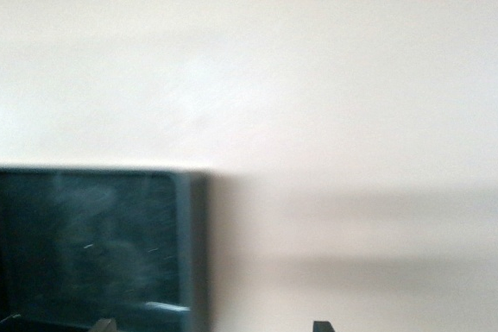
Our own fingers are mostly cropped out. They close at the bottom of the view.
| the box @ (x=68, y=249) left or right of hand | left |
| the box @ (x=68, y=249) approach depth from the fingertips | 26 centimeters |
